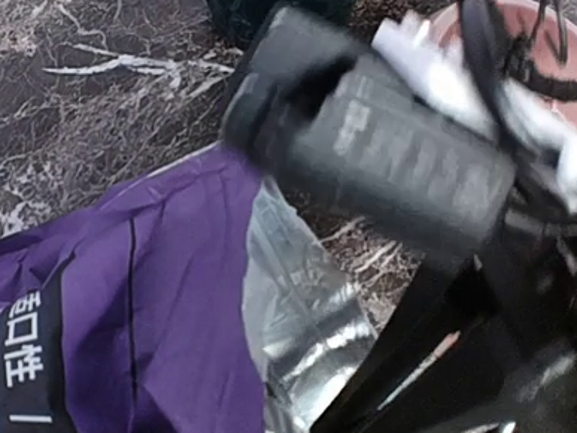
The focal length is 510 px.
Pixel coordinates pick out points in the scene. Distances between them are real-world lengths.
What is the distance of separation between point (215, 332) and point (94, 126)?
0.654ft

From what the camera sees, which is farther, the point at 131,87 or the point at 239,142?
the point at 131,87

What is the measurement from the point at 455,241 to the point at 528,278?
0.126 ft

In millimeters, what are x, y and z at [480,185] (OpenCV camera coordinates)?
(32, -5, 81)

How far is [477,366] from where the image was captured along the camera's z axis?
106mm

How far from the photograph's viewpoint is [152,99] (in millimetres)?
267

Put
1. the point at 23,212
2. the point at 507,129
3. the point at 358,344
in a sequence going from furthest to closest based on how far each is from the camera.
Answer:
the point at 23,212 → the point at 358,344 → the point at 507,129

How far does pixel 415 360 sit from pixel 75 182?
0.197 metres

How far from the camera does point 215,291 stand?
10.8cm

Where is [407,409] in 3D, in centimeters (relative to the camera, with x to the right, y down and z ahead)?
(3.1, 4.8, 12.1)

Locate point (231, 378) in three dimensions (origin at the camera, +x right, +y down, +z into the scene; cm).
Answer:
(-1.0, 2.9, 8.8)

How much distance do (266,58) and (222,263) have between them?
54mm

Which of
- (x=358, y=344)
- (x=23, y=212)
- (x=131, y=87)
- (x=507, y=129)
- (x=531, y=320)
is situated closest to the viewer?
(x=507, y=129)

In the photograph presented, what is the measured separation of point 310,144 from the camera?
0.075 m

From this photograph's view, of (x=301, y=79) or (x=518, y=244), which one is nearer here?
(x=301, y=79)

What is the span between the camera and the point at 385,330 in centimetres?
14.2

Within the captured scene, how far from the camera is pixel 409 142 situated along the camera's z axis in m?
0.076

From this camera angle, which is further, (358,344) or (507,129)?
(358,344)

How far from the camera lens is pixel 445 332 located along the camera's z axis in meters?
0.129

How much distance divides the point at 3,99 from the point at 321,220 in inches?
7.61

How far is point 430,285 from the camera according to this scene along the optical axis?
5.28 inches

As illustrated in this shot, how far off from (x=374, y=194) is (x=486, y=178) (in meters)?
0.020

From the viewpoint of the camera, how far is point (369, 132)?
0.075 meters
